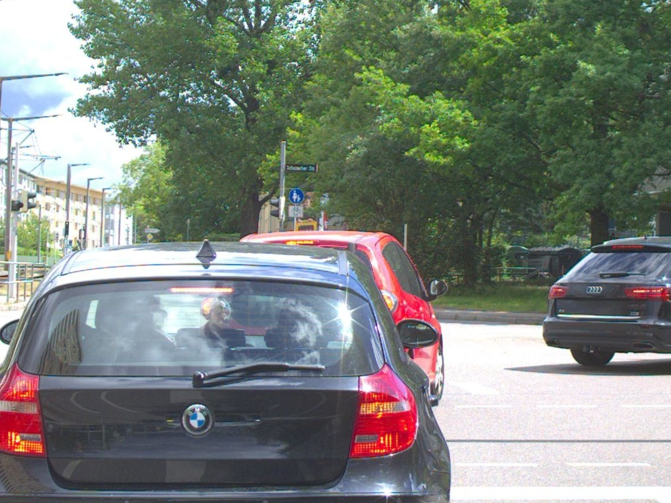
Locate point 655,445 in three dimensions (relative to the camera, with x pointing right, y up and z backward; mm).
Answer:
(2202, -1328, -13775)

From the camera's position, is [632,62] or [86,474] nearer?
[86,474]

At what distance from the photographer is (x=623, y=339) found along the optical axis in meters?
20.9

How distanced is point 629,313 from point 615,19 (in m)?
23.5

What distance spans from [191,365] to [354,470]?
82cm

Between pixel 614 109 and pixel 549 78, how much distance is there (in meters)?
2.62

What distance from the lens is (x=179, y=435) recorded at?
6203 mm

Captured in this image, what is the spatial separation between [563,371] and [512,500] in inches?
411

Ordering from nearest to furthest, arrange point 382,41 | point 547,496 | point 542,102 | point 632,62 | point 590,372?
point 547,496 < point 590,372 < point 632,62 < point 542,102 < point 382,41

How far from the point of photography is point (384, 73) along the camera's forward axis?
59.8 metres

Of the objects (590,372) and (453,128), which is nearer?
(590,372)

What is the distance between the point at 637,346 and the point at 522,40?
30.9 meters

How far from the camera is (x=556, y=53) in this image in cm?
5064

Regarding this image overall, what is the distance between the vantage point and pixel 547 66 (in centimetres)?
5062

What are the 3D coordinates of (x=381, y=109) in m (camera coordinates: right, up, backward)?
(1.28, 3.95, -55.81)

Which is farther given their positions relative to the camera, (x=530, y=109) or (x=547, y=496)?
(x=530, y=109)

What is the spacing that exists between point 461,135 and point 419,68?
7683mm

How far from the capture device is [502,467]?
40.8 ft

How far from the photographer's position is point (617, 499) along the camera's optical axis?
11.1 metres

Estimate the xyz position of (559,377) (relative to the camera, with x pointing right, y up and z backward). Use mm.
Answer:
(2298, -1285, -20457)

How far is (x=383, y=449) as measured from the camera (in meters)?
6.37

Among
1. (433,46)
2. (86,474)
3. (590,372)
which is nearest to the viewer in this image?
(86,474)

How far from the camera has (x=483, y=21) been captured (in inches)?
2065
